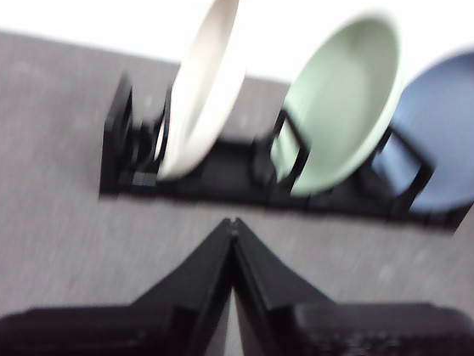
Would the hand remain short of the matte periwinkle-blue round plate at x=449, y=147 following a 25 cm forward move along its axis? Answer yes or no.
yes
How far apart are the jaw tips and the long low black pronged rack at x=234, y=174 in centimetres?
32.9 cm
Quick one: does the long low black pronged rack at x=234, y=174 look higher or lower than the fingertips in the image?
higher
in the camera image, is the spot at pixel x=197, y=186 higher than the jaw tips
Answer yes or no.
yes
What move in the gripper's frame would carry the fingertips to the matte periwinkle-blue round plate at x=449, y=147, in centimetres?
right: 26.0 cm, down: 8.6 cm and forward: 33.3 cm
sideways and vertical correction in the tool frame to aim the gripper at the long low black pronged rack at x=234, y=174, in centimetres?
right: 0.2 cm and down: 11.1 cm
